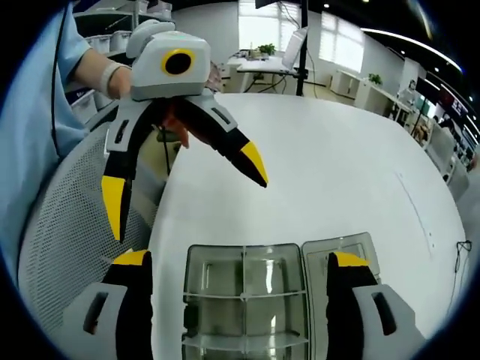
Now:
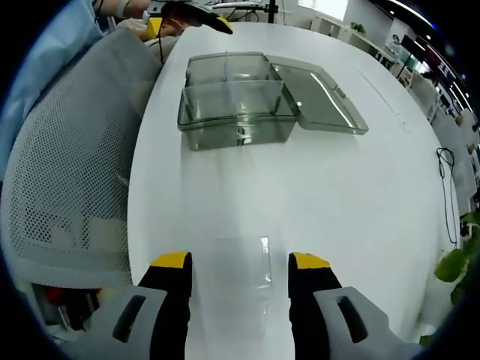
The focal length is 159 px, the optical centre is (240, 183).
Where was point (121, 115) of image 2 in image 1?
hidden
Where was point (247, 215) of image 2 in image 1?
out of view
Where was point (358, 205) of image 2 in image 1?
out of view
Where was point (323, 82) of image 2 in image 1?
hidden
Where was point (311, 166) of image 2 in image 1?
out of view
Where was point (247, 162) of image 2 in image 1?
out of view
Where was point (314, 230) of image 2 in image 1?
out of view
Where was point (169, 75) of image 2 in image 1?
[169, 222]
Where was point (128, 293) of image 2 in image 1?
on the gripper
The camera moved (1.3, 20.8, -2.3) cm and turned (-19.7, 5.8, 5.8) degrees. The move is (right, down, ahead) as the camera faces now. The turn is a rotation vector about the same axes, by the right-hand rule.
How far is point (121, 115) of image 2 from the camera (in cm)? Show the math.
Match in image 1: hidden, so can't triangulate
Estimated depth ≈ 20.3 cm
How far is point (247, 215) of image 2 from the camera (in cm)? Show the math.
Match in image 1: out of view, so can't triangulate
Estimated depth ≈ 14.5 cm
